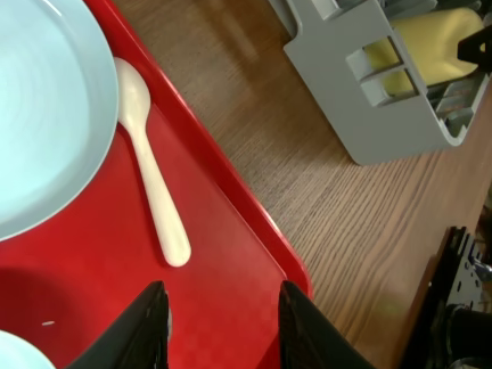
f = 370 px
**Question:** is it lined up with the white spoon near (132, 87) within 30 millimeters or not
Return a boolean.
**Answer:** False

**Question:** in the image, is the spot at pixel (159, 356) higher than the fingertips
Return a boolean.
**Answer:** False

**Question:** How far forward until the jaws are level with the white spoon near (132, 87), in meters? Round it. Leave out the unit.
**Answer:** 0.19

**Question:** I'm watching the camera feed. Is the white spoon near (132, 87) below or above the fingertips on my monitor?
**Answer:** Above

